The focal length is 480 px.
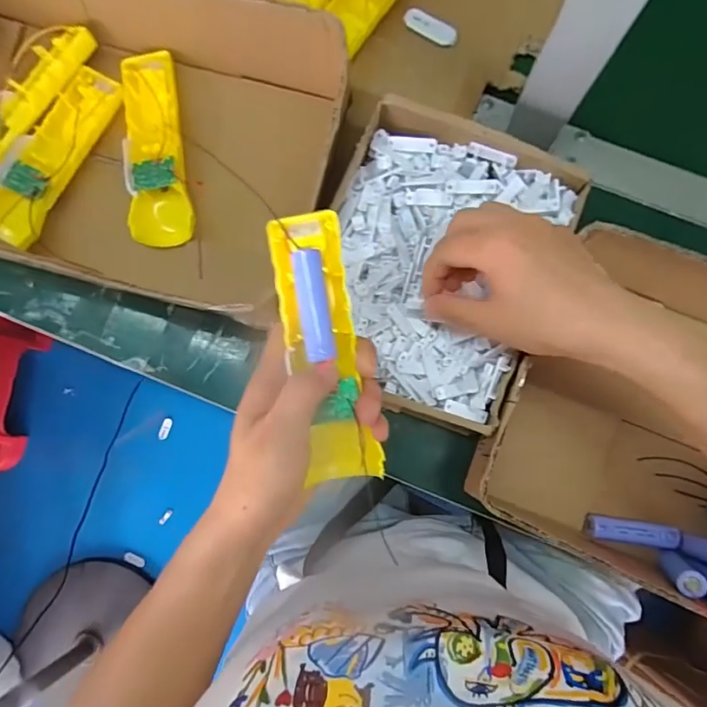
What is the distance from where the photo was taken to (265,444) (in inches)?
10.28

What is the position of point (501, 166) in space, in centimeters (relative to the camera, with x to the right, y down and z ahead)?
(11.1, -13.8, 38.0)

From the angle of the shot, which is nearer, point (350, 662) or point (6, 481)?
point (350, 662)

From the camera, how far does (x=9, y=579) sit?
109.1 cm

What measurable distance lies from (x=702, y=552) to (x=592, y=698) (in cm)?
22.3

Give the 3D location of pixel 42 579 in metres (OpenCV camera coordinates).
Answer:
(-0.735, 0.536, 1.087)

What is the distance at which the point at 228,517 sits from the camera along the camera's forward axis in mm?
267

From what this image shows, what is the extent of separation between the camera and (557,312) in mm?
293

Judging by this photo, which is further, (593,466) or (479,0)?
(479,0)

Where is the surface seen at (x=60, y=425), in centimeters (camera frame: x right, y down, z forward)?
(-70.5, 17.8, 114.0)

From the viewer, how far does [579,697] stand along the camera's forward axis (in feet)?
0.659

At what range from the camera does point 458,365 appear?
0.361 m

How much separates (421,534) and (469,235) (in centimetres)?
28.6

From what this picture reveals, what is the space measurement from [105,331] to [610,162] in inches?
18.13

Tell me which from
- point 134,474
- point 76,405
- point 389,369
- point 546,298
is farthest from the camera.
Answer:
point 76,405

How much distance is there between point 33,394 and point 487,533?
1.105 metres

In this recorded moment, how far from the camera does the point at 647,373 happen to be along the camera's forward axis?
0.886 feet

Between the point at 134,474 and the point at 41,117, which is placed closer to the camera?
the point at 41,117

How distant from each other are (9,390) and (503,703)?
4.042ft

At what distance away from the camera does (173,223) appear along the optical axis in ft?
1.357

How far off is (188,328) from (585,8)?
35.5 cm

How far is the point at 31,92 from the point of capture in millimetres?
412

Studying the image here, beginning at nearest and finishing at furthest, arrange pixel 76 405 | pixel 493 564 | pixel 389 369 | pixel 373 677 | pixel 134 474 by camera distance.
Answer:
pixel 373 677, pixel 389 369, pixel 493 564, pixel 134 474, pixel 76 405
